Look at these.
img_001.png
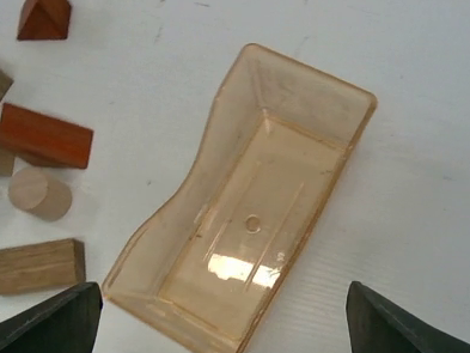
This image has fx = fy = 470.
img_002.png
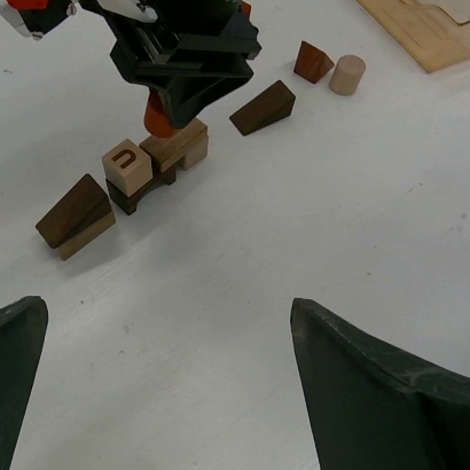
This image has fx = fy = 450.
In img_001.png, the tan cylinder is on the left.
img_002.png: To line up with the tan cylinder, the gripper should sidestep right.
